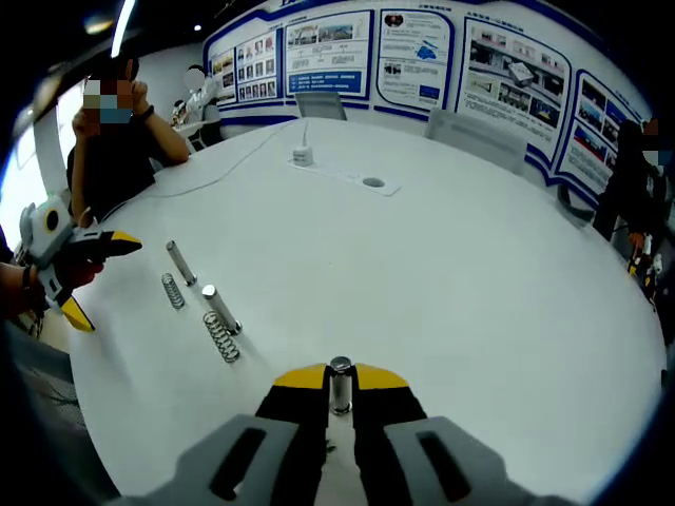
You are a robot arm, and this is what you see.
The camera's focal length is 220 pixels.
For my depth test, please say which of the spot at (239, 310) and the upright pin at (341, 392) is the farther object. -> spot at (239, 310)
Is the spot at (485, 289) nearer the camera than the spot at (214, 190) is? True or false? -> true
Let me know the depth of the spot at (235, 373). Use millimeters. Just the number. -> 151
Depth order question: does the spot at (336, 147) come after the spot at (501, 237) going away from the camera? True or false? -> true
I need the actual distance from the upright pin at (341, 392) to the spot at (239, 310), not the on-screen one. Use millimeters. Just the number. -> 128
